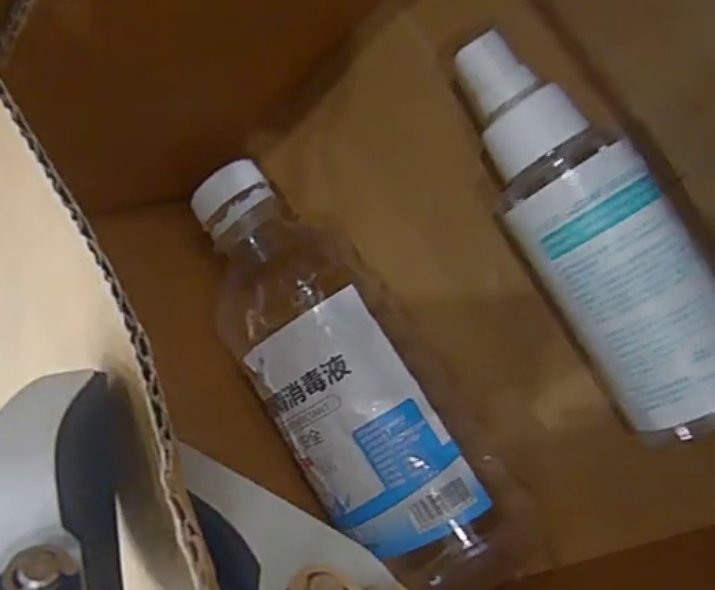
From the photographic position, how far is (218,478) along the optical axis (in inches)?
4.23

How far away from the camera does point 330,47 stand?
0.891 ft

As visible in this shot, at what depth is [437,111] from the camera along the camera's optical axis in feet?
0.870

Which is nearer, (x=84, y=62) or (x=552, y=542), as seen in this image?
(x=84, y=62)

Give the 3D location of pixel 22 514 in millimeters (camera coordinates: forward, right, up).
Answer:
(83, -47, -30)

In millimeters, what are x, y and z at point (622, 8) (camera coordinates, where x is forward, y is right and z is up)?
(237, 75, 82)

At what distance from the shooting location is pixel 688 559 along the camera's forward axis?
0.789 ft

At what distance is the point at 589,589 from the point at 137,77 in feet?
0.774

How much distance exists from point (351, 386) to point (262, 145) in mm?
112

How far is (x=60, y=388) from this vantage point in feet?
0.340

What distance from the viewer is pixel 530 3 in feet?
0.811

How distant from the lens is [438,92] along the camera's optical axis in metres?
0.264

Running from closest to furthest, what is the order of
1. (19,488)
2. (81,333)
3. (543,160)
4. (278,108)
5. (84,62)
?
(19,488) → (81,333) → (84,62) → (543,160) → (278,108)

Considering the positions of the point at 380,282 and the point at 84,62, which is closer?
the point at 84,62

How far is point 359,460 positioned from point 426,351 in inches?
2.09

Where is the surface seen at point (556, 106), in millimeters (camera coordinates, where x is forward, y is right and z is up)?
(240, 58, 56)

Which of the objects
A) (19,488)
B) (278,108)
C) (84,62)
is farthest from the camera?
(278,108)

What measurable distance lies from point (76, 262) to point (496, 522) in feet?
0.669

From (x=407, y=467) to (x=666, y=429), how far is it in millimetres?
82

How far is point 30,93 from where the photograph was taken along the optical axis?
19.7cm

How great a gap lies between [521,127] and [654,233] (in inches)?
2.03

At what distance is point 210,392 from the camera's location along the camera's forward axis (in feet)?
0.868

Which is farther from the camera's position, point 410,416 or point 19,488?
point 410,416
